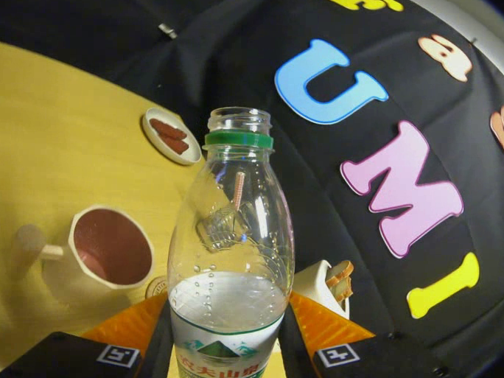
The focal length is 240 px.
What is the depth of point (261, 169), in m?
0.103
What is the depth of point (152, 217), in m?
0.404
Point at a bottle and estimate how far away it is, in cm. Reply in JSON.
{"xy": [231, 256], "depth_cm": 9.4}
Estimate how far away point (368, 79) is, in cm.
58.8
